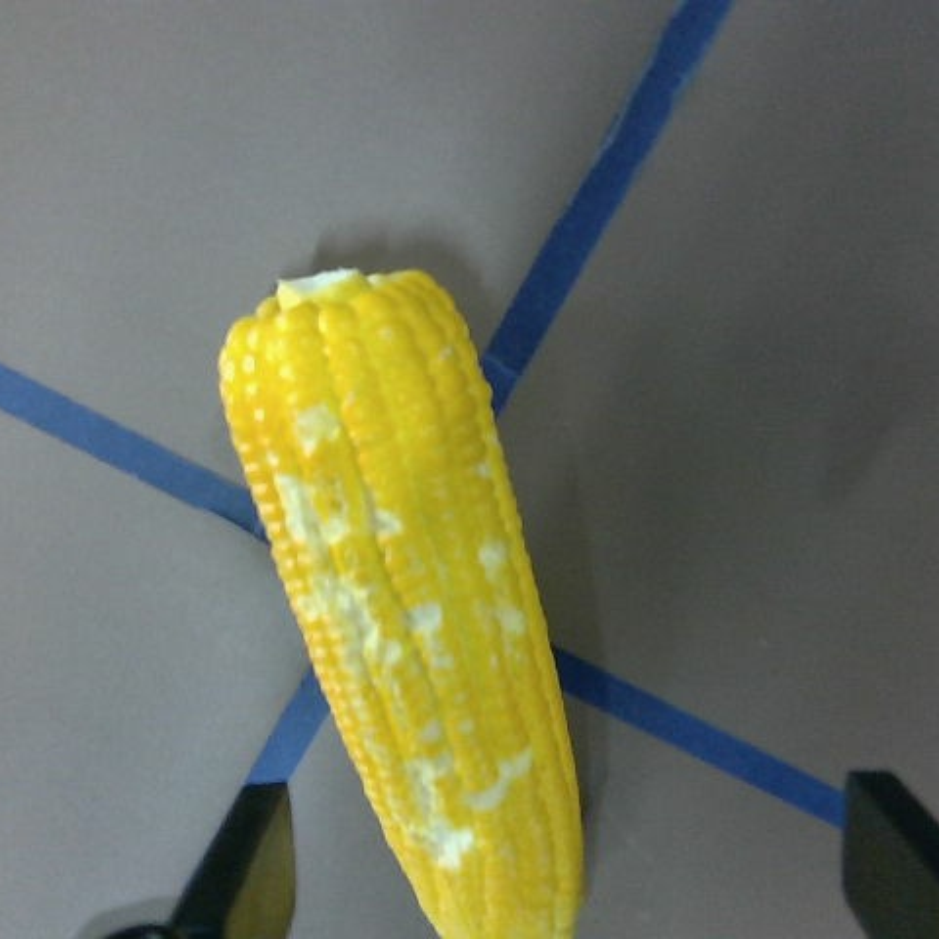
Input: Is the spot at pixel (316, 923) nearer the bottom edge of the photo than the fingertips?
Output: Yes.
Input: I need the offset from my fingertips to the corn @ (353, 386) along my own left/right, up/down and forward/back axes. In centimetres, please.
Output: Go 3.7 cm left, 7.2 cm up and 0.7 cm forward.
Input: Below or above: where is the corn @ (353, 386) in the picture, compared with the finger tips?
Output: The corn @ (353, 386) appears above the finger tips in the picture.
